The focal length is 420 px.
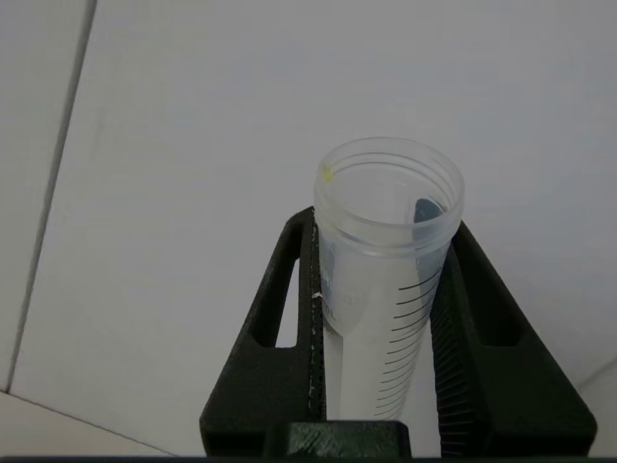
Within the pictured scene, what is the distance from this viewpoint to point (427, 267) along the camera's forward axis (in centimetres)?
13.5

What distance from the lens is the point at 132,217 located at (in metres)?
0.279

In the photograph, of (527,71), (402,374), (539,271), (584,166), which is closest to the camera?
(402,374)

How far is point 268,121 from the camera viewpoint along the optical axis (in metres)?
0.234

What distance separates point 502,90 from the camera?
0.688ft

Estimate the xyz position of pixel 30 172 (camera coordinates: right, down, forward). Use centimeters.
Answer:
(-17.2, -3.7, 27.1)

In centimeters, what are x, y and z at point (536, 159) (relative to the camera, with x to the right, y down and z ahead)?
(12.8, -4.1, 22.6)

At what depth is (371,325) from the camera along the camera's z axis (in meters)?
0.149

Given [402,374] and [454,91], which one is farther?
[454,91]

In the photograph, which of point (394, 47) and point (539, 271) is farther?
point (539, 271)

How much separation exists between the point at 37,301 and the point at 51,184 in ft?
0.369

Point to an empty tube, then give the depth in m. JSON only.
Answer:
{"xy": [387, 257], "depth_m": 0.130}

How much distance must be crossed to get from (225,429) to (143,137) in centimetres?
20.0

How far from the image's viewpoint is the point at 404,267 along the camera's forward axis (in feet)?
0.435

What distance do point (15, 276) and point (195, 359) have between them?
0.478 ft

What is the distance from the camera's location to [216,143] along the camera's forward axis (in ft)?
0.800

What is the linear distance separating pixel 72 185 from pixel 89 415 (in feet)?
0.806

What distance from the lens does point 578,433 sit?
0.276 feet
